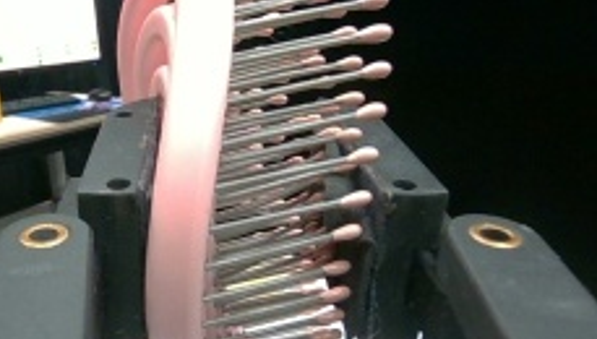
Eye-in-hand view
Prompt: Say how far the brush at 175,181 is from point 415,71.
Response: 1.32 m

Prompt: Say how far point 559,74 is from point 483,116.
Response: 0.16 m

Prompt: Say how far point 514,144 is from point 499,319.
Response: 1.25 m

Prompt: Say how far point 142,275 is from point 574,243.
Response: 1.28 m

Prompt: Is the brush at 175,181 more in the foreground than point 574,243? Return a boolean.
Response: true

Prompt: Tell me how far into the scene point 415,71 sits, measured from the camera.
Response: 1.35 m

